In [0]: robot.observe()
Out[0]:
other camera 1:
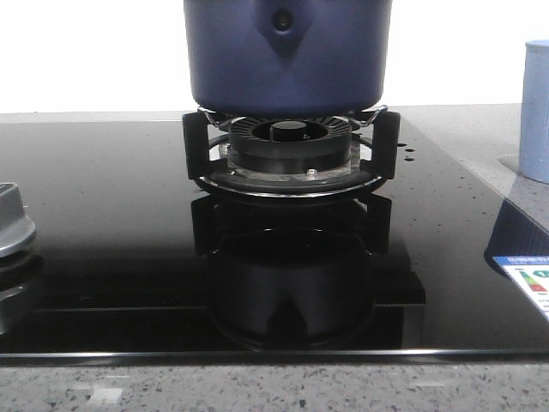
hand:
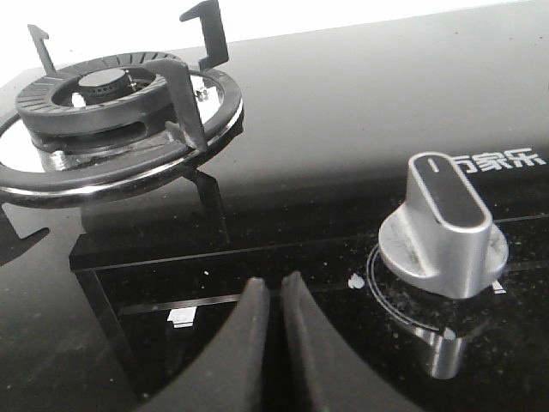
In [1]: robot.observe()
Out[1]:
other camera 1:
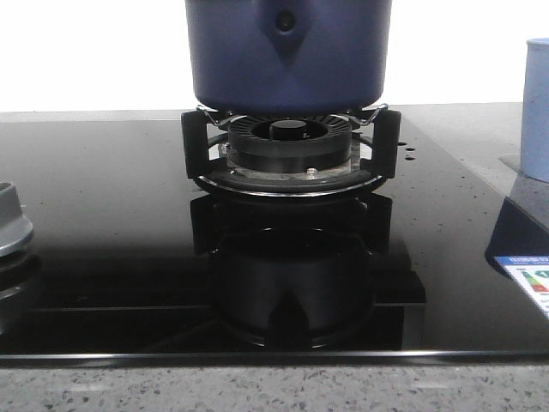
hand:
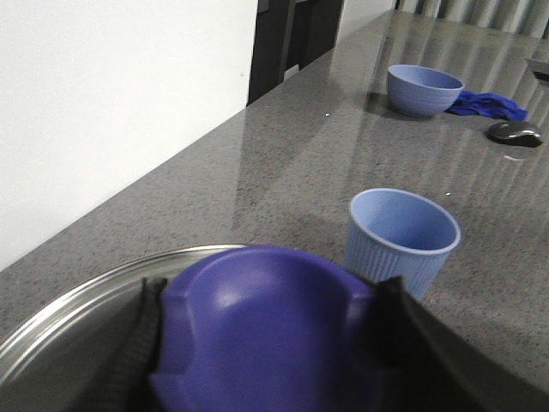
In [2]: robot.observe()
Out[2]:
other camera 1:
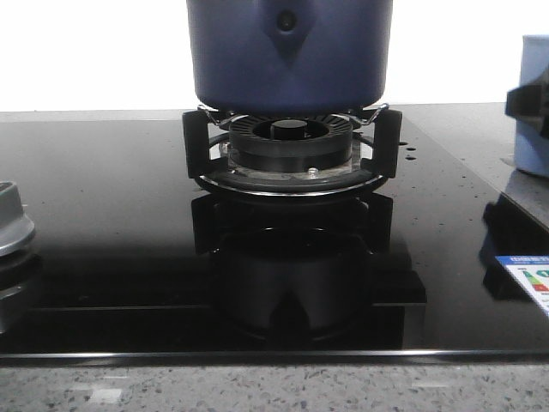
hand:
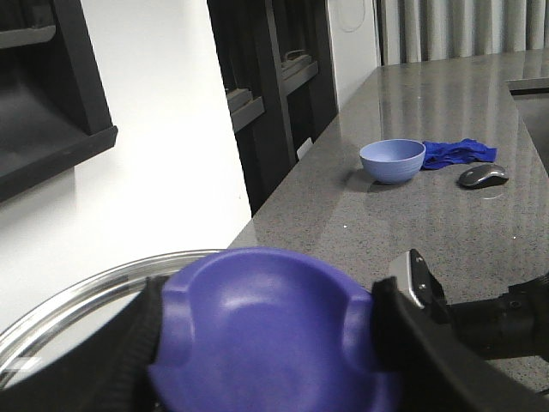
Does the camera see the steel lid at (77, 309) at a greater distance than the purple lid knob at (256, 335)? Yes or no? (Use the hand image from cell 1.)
yes
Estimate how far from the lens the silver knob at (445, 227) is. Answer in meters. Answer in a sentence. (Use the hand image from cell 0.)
I'd estimate 0.126 m.
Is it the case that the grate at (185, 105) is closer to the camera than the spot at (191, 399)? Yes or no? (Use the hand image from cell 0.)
no
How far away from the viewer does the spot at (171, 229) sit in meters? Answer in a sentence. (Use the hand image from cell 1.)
It's 0.440 m away.
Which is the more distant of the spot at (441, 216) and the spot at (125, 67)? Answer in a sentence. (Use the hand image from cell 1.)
The spot at (125, 67) is deeper.
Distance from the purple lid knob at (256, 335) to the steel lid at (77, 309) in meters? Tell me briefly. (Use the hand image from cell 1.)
Approximately 0.134 m.
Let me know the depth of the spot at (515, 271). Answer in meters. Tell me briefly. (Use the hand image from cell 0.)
0.160 m.
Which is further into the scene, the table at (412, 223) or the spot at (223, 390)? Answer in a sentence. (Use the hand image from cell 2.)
My answer is the table at (412, 223).
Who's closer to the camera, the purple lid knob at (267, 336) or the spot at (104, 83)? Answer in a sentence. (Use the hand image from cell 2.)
That would be the purple lid knob at (267, 336).
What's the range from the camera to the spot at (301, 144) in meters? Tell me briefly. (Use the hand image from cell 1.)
Maybe 0.665 m.
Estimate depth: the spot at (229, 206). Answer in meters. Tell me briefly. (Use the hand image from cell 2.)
Somewhere near 0.879 m.
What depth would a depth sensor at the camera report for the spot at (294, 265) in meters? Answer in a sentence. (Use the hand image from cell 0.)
The spot at (294, 265) sits about 0.180 m away.
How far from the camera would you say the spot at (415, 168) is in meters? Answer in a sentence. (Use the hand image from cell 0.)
I'd estimate 0.150 m.
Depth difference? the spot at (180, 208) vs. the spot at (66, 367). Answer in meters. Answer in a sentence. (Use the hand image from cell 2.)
Depth difference is 0.644 m.
